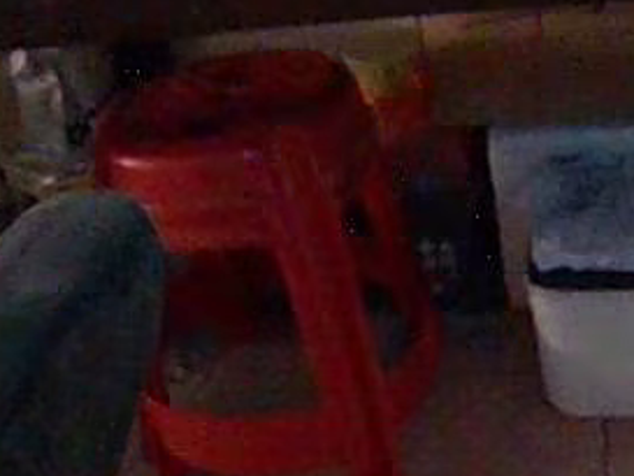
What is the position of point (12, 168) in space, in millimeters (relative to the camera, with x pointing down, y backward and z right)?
(-94, -1297, -405)

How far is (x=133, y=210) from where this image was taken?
0.325 feet

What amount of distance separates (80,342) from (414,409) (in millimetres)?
1196

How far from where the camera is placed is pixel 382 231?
1.20 meters

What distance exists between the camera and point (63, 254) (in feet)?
0.28

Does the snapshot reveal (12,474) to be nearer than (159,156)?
Yes

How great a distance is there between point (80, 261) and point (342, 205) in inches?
35.42

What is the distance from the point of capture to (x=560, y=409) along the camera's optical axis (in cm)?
119.2

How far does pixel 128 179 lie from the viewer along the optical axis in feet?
3.21

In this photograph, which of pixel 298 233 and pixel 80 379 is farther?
pixel 298 233

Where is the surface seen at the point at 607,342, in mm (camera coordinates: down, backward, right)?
(123, -1089, 339)

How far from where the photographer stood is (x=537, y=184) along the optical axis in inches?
45.94

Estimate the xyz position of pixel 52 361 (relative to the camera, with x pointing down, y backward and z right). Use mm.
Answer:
(9, -75, -20)

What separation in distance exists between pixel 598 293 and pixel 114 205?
3.307 feet

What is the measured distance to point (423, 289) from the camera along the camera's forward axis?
1263 mm

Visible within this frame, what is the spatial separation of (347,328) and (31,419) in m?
0.95

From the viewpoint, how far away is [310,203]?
95.5cm

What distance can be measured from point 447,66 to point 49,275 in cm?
116.8

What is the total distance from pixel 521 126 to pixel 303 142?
1.299ft

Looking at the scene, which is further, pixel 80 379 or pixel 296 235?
pixel 296 235

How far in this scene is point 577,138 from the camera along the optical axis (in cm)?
118.1
